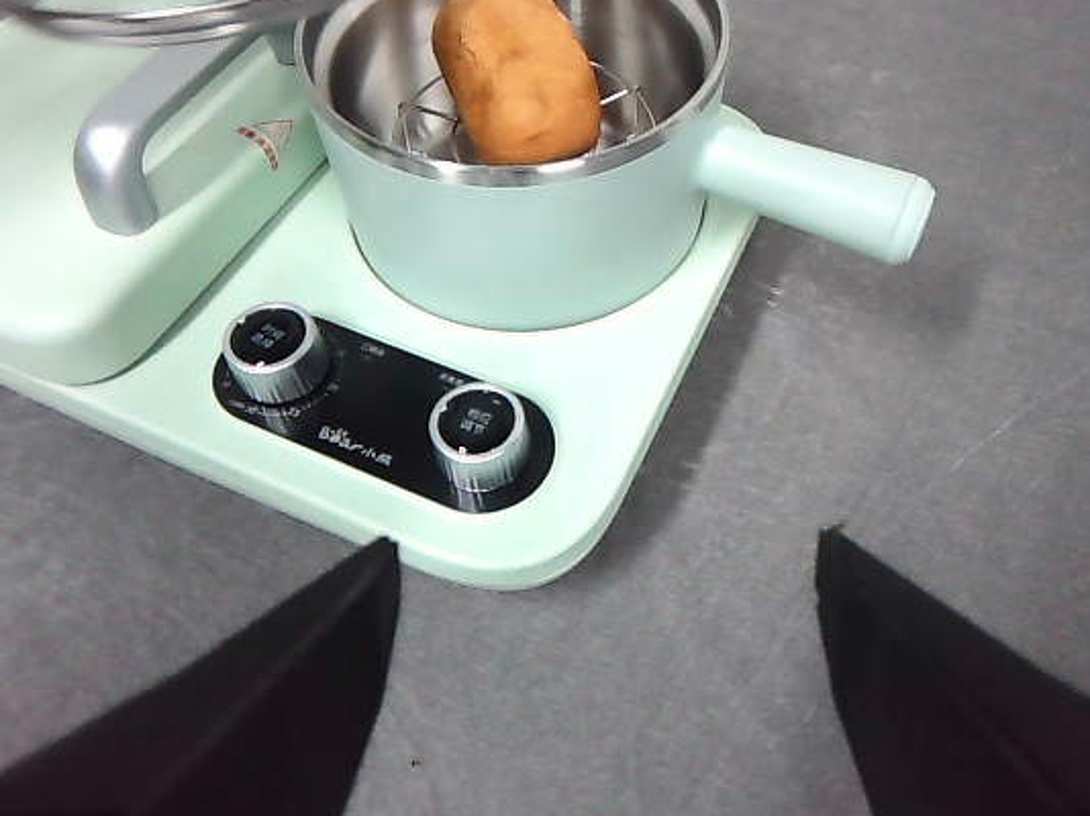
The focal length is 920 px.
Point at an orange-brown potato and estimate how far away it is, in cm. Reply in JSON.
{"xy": [515, 74], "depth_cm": 32.8}
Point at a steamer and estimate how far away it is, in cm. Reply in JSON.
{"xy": [527, 247], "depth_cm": 32.0}
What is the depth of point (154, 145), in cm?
36.2
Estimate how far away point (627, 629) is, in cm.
34.7
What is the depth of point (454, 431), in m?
0.31
